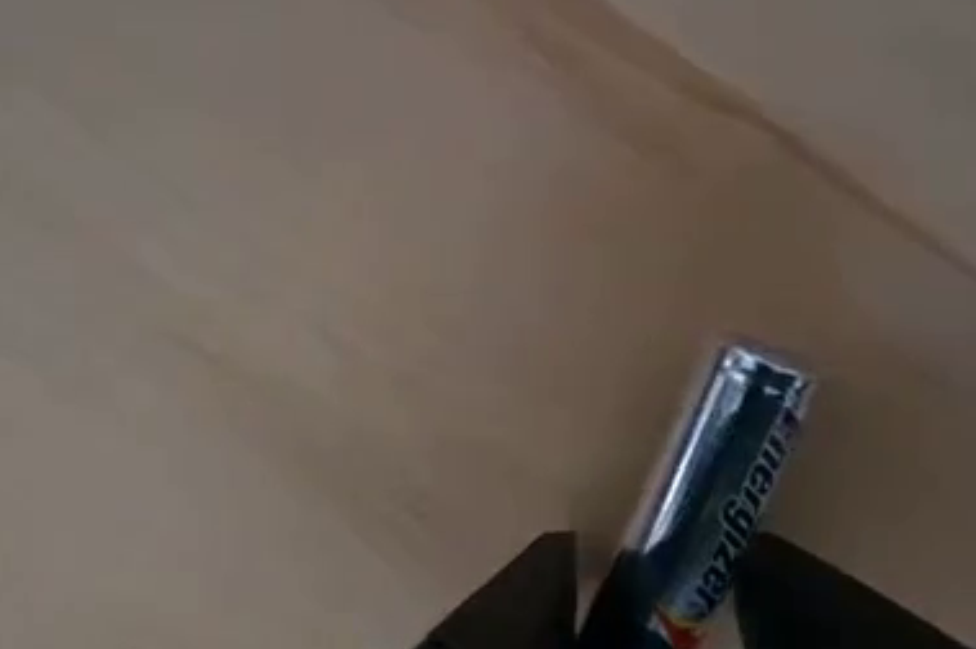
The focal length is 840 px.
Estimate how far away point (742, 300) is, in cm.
9.7
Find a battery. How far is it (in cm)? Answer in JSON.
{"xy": [714, 477], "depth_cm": 9.0}
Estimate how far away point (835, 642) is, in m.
0.07
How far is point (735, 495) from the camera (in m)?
0.09
